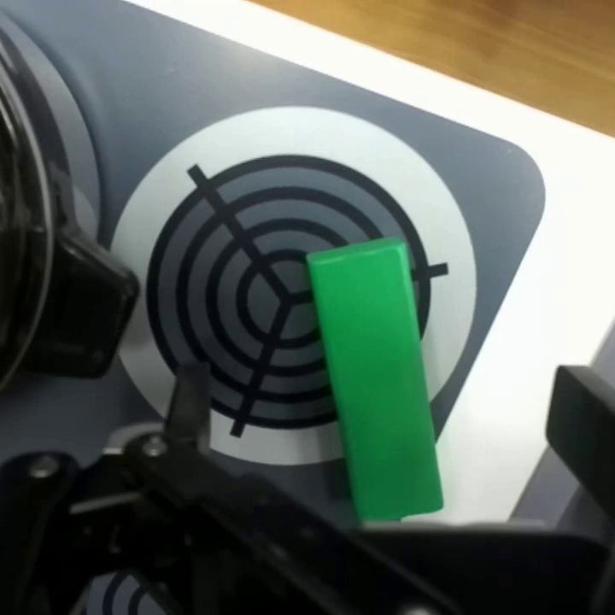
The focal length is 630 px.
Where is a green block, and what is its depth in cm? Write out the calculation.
Pixel: (377, 375)
Edge pixels: (331, 390), (424, 372)
Span in the image = sqrt((424 - 331)**2 + (390 - 372)**2) = 95 px
Physical span ~ 2.9 cm
Depth = focal length * physical span / span in the image = 630 * 2.9 / 95 = 19.2 cm
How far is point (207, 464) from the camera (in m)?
0.110
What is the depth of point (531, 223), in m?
0.194
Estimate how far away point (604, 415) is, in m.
0.135
